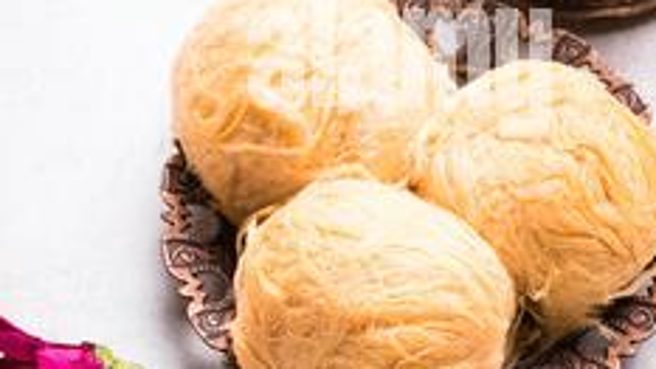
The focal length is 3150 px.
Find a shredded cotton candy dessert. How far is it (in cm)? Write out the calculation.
Location: (556, 184)
Endpoints: (460, 91), (646, 271)
Size in the image = sqrt((646 - 460)^2 + (271 - 91)^2) = 259 px
Physical size: about 5.3 cm
Distance = focal length * physical size / size in the image = 3150 * 5.3 / 259 = 64.5 cm
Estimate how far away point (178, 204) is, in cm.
66.5
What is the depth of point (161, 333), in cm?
67.7
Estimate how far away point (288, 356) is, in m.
0.627
